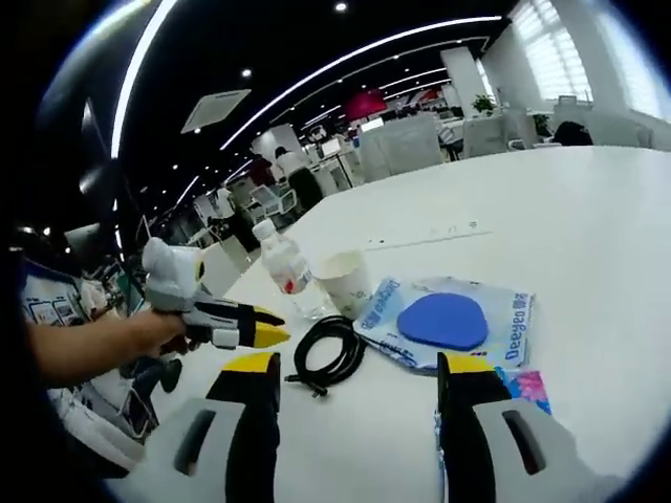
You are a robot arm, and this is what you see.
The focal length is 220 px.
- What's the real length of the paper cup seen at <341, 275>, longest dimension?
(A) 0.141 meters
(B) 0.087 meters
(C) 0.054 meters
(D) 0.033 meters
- B
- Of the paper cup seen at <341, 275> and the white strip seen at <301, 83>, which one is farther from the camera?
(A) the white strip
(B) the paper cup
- A
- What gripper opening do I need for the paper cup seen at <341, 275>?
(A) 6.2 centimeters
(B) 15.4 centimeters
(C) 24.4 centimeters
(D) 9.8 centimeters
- A
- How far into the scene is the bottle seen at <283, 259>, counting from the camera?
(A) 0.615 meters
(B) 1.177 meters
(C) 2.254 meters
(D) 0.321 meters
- D
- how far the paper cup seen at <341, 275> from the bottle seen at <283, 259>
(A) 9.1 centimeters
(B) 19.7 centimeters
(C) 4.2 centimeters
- A
